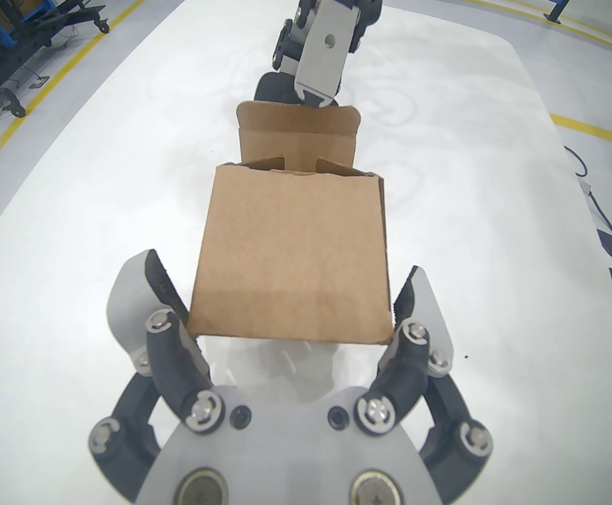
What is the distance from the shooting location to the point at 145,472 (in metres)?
0.055

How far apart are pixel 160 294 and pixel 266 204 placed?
2.40 inches

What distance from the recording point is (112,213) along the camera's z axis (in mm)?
198

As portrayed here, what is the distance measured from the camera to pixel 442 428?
0.066 m

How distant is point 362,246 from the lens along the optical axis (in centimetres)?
10.6

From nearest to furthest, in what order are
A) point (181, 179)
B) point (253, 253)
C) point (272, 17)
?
point (253, 253)
point (181, 179)
point (272, 17)

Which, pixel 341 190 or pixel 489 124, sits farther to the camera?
pixel 489 124

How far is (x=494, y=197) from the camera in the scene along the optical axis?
221 mm

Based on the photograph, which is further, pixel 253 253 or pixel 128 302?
pixel 253 253

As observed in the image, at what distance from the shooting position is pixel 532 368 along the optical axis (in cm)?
15.8

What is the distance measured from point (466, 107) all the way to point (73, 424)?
1.626 feet

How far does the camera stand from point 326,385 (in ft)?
0.496

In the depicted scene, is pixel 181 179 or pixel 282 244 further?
pixel 181 179

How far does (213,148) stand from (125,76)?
0.190m

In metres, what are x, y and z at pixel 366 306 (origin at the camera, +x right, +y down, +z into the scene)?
(0.030, 0.020, 0.093)

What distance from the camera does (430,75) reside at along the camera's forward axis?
29.9cm

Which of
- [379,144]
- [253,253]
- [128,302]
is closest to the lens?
[128,302]

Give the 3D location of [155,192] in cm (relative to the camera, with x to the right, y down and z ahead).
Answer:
(-12.6, -6.0, 20.8)

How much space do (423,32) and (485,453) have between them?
0.546 m

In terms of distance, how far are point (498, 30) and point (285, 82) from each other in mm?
2676

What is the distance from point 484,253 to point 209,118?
306 mm

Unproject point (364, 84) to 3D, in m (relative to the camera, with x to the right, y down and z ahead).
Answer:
(0.092, -0.219, 0.282)

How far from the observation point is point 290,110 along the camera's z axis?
13.4 centimetres
